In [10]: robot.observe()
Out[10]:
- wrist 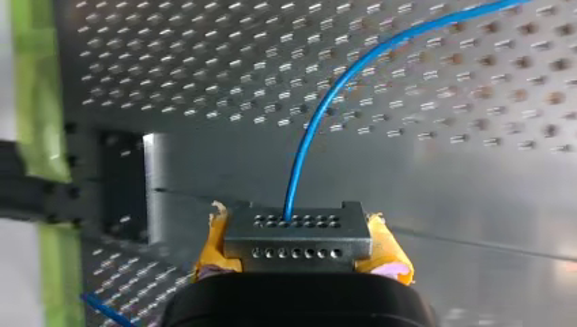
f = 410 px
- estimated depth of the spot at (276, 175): 31.4 cm.
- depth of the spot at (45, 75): 36.5 cm.
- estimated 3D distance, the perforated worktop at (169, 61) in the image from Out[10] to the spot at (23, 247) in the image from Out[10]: 25.7 cm.
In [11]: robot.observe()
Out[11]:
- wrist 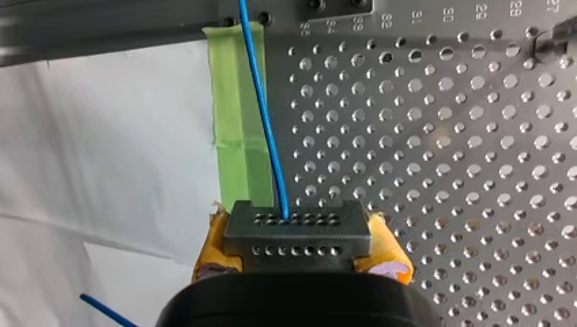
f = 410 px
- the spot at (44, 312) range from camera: 52.7 cm.
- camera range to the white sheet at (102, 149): 41.4 cm.
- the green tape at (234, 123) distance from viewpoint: 34.6 cm.
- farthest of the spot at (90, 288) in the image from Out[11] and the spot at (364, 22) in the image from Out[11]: The spot at (90, 288) in the image from Out[11].
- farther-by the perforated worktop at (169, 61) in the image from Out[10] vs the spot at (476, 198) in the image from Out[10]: 5.2 cm.
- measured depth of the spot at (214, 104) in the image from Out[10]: 31.9 cm.
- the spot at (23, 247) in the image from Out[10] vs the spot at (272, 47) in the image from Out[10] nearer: The spot at (272, 47) in the image from Out[10].
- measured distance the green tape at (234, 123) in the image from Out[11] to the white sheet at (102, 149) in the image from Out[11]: 15.8 cm.
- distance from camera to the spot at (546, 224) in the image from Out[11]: 27.8 cm.
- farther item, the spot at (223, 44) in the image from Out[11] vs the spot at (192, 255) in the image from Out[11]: The spot at (192, 255) in the image from Out[11].
